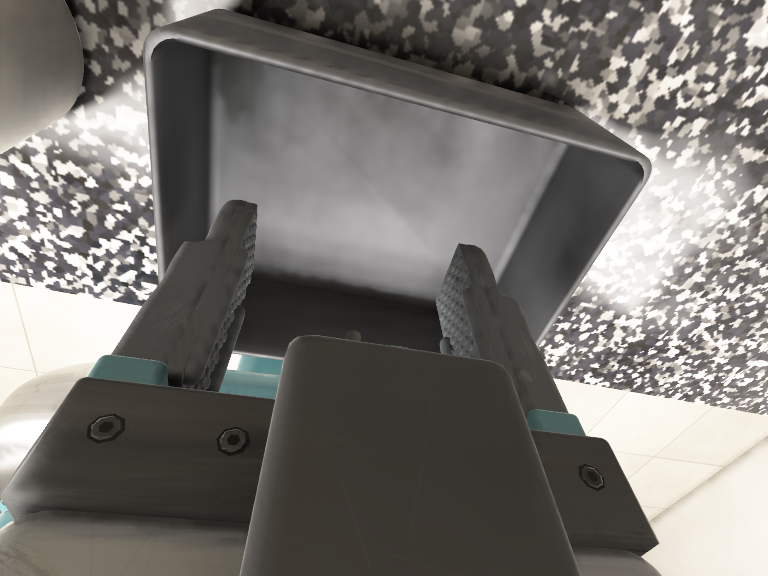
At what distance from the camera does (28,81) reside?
13.5cm

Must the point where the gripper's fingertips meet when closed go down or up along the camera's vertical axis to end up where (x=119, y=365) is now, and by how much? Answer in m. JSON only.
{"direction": "down", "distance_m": 0.026}

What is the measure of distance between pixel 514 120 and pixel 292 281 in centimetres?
14.1

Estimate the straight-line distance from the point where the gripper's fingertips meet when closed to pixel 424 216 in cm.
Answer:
6.6

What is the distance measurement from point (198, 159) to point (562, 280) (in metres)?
0.158

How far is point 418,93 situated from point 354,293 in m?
0.128

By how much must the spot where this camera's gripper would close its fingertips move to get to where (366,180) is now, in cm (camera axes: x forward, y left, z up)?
(4.1, -0.3, 3.8)

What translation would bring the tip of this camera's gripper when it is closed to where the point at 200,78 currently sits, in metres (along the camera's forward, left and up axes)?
(0.000, 0.057, 0.066)

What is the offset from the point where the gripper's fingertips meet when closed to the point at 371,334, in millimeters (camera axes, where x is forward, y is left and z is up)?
(55, -5, -35)

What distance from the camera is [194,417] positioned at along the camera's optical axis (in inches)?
2.60

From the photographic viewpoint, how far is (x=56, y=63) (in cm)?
14.7

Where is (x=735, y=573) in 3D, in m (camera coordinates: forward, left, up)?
(2.054, -1.691, -1.374)

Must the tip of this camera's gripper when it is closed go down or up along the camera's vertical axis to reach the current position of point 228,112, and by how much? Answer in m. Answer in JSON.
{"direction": "up", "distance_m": 0.061}

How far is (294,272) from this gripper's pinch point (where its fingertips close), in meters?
0.079

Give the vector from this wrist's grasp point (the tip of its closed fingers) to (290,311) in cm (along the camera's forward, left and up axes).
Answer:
(5.4, 3.5, -2.3)

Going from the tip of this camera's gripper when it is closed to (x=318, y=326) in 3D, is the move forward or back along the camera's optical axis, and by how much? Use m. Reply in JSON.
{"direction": "forward", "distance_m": 0.050}

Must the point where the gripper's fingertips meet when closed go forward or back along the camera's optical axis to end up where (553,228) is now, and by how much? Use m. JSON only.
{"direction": "forward", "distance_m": 0.034}

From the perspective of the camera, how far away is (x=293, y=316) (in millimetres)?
209

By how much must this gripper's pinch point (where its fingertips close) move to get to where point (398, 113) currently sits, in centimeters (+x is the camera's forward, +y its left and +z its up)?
(2.3, -1.7, 6.2)

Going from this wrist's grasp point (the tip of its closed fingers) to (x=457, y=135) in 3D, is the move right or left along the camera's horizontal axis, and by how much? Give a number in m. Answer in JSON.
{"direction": "right", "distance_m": 0.043}
